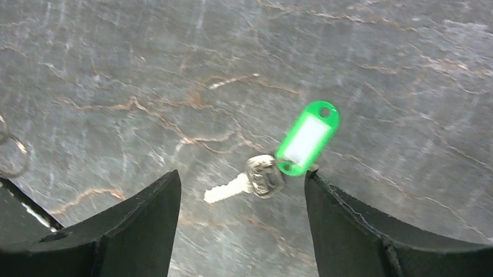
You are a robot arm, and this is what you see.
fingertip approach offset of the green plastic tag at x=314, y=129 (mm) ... 41
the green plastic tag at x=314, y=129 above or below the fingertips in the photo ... above
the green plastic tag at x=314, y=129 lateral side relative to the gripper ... right
